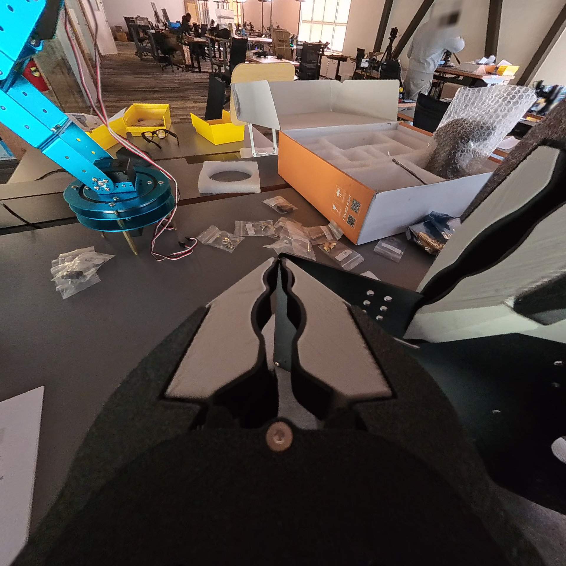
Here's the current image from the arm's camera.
closer one? the black plate located at [352, 294] / the white paper sheet located at [18, 459]
The black plate

Distance from camera: which is greater, the grey table located at [92, 337] or the surface at [518, 92]?
The surface at [518, 92]

Distance of the surface at [143, 240] from the lens in millimeters?
352 millimetres

Compute the norm of the vector from the white paper sheet located at [18, 459] to the black plate located at [352, 294]. Use millimeters.
270 millimetres

is the surface at [466, 136] nearer to camera compared to the surface at [402, 80]
Yes

I want to know how far the surface at [40, 343] is from the camera. Use millimeters.
237 millimetres

In three-dimensional space, how far apart are the grey table located at [92, 337] and the surface at [40, 343] in millimeters?
46 millimetres

